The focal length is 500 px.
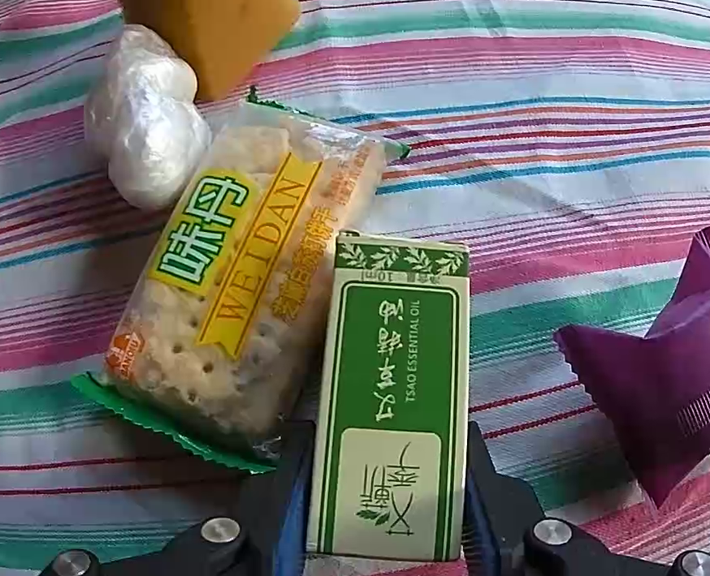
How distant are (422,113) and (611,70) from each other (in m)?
0.087

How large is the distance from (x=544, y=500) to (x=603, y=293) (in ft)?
0.208

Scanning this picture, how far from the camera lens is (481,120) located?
16.2 centimetres

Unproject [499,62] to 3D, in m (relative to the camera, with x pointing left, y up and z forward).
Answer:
(-0.055, 0.088, 0.174)

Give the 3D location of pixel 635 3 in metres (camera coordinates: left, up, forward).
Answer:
(-0.139, 0.146, 0.193)

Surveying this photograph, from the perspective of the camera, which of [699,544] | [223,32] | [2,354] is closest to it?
[699,544]

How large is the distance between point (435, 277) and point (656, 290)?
0.083 metres

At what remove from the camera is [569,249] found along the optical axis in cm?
14.2

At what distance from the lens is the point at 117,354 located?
11.6 cm

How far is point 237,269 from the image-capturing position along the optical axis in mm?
124

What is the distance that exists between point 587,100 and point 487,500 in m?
0.153

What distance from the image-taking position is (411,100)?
0.167 metres

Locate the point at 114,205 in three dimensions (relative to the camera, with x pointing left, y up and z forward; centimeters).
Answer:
(8.2, 2.8, 15.5)

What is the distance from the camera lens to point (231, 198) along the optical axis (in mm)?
131

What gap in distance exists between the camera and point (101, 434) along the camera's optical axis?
0.410 feet

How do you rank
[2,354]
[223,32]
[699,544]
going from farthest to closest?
[223,32] → [2,354] → [699,544]

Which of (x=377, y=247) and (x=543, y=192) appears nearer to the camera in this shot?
(x=377, y=247)

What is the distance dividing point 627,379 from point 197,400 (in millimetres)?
96

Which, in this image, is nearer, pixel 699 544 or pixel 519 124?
pixel 699 544

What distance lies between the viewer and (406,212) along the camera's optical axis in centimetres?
14.9

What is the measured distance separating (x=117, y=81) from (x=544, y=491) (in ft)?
0.557

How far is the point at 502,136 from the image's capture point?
0.159m
